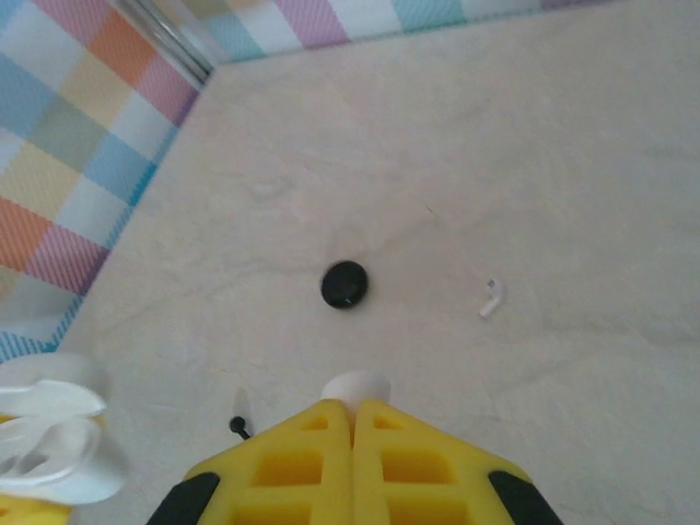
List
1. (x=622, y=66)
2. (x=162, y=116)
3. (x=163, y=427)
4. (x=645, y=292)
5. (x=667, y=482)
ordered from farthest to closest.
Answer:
1. (x=162, y=116)
2. (x=163, y=427)
3. (x=622, y=66)
4. (x=645, y=292)
5. (x=667, y=482)

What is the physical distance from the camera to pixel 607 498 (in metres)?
0.266

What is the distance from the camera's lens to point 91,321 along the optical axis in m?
0.627

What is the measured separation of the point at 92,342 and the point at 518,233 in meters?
0.573

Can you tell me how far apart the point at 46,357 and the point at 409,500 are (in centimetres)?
13.5

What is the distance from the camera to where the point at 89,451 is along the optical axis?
0.432ft

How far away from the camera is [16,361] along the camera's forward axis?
140 mm

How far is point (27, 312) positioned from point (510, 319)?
0.692 meters

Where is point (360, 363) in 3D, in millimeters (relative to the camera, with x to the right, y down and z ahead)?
(14, 90, 388)

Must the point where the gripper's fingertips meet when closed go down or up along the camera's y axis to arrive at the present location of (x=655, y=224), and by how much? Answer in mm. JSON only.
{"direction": "up", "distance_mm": 65}

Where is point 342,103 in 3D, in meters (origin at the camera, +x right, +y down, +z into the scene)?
(-0.003, -0.209, 0.559)

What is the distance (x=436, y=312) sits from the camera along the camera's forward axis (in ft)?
1.227

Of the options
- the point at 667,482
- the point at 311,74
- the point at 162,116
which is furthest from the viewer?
the point at 162,116

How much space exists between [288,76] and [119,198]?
0.361 meters

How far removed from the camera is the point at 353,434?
2.98 inches

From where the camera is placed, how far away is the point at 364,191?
47.5 cm

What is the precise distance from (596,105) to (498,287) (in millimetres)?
193

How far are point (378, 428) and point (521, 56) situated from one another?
1.580ft

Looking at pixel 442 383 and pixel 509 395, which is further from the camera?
pixel 442 383

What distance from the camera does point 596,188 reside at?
0.352 meters

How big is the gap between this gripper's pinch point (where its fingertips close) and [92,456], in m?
0.092

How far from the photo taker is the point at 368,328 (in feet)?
1.310

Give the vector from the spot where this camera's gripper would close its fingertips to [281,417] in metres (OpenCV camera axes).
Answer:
(-0.061, 0.109, 0.310)

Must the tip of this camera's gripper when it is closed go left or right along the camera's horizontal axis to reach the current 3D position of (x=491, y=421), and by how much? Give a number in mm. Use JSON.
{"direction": "right", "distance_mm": 107}

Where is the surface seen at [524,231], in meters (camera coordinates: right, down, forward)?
(0.154, -0.028, 0.367)

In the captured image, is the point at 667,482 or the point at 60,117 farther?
the point at 60,117

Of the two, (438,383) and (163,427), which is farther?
(163,427)
